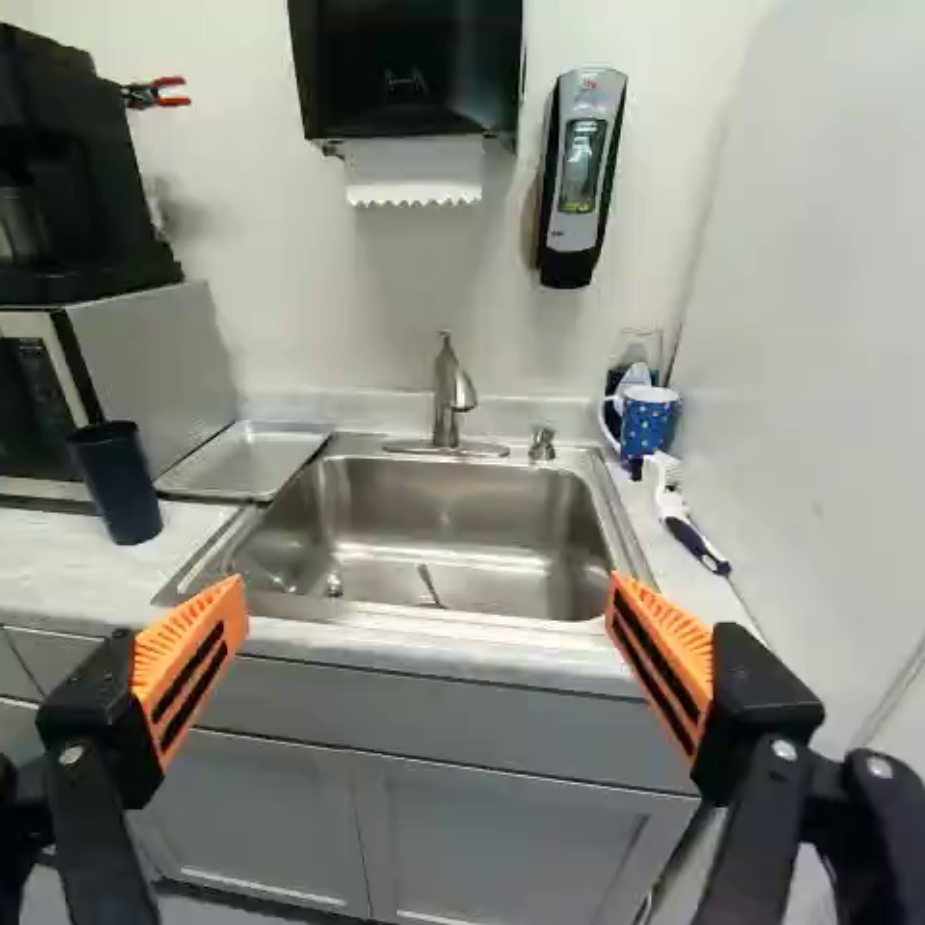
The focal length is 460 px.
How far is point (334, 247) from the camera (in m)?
0.888
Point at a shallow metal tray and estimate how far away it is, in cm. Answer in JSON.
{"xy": [247, 465], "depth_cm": 89.0}
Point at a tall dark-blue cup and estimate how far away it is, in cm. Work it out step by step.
Position in the image: (118, 484)
Edges: (95, 422), (146, 541)
Size in pixels = √((146 - 95)² + (541 - 422)²) = 129 px
Real size ≈ 18.3 cm
Distance from the camera = focal length · real size / size in pixels = 460 · 18.3 / 129 = 65.3 cm
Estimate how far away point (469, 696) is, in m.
0.517
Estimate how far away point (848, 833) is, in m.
0.098
